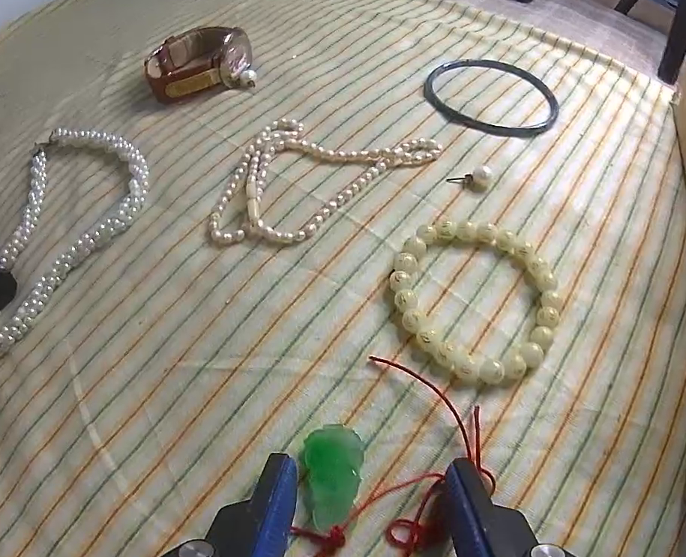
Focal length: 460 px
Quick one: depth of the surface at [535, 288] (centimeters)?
Approximately 15.3 centimeters.

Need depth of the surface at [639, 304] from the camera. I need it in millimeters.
Estimated at 146 millimeters.

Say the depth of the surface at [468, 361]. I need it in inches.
That's 5.3 inches.

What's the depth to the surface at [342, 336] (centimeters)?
It's about 14.4 centimeters away.

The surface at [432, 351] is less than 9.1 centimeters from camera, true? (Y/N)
N.

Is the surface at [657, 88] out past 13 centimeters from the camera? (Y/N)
Y.

